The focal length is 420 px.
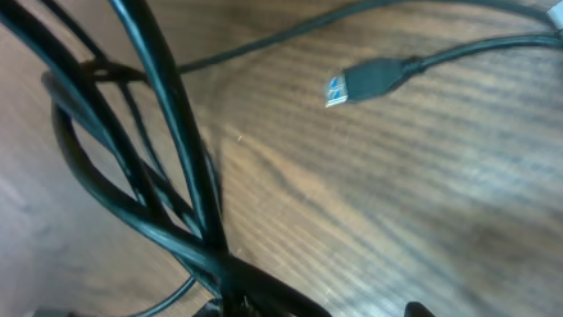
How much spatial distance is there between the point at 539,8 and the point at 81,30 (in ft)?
1.022

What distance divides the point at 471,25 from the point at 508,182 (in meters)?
0.066

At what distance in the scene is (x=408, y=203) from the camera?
18.1 cm

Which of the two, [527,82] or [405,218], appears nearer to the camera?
[527,82]

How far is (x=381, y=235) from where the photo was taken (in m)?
0.189

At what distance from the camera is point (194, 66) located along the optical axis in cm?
26.1

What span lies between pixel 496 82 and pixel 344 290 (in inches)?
4.65

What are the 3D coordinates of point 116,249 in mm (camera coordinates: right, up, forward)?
(-119, -67, 315)

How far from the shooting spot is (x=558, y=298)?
14.5 centimetres

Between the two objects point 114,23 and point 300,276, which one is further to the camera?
point 114,23

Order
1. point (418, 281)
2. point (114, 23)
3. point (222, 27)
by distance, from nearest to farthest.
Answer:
point (418, 281), point (222, 27), point (114, 23)

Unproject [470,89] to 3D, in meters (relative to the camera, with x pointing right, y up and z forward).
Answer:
(0.077, 0.028, 0.164)

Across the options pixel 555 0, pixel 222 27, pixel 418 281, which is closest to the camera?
pixel 555 0

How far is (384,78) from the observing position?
182 mm

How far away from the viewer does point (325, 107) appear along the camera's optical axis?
206 millimetres

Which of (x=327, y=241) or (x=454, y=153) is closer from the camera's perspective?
(x=454, y=153)

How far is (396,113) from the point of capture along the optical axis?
18.3 centimetres

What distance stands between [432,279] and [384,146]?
0.062 metres

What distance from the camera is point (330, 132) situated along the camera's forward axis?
20.4cm

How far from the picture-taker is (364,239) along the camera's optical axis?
0.194 metres

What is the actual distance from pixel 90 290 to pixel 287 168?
21.4 cm

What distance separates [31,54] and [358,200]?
1.088 feet

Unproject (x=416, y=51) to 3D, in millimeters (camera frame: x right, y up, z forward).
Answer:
(59, 46, 177)
